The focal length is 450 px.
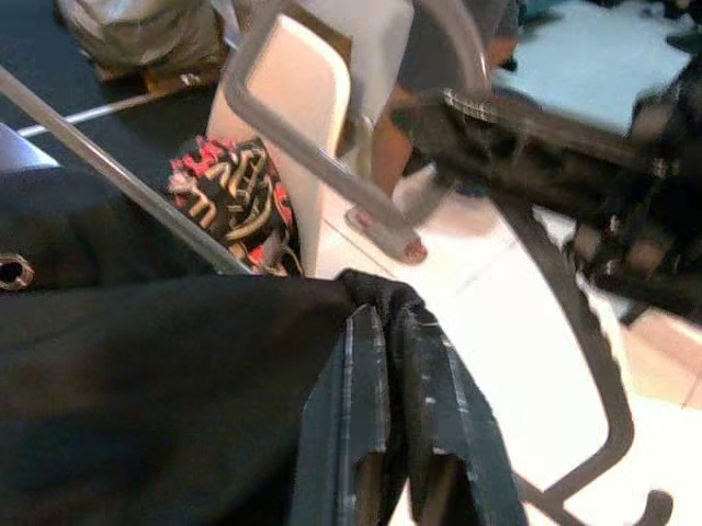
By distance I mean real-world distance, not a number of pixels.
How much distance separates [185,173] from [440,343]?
51.4cm

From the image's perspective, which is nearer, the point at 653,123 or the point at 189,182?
the point at 653,123

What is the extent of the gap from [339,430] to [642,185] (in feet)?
0.314

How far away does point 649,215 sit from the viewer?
0.366ft

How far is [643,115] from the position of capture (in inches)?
4.37

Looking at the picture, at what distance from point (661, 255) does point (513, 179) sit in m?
0.042

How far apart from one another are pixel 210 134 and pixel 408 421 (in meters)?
0.615

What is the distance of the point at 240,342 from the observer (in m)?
0.114

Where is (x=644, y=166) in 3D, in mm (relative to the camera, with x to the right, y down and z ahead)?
(71, -23, 108)

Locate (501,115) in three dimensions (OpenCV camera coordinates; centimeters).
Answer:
(3.8, -3.7, 11.4)

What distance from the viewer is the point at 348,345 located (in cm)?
8.2

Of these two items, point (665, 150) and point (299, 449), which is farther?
point (665, 150)

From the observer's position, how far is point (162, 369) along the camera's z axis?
0.363 ft

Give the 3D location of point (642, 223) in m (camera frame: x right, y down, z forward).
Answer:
(0.073, -0.010, 0.113)

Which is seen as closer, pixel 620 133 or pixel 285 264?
pixel 620 133

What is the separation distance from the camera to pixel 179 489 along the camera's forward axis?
0.101 meters

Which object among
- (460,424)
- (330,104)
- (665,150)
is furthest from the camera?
(330,104)

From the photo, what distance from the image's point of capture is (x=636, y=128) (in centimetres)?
11.1

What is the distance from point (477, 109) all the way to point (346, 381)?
8.0cm

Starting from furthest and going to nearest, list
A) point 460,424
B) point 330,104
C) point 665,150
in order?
1. point 330,104
2. point 665,150
3. point 460,424

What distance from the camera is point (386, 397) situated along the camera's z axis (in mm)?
73

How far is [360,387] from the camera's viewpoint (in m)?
0.073

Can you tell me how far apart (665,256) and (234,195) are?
0.467 m
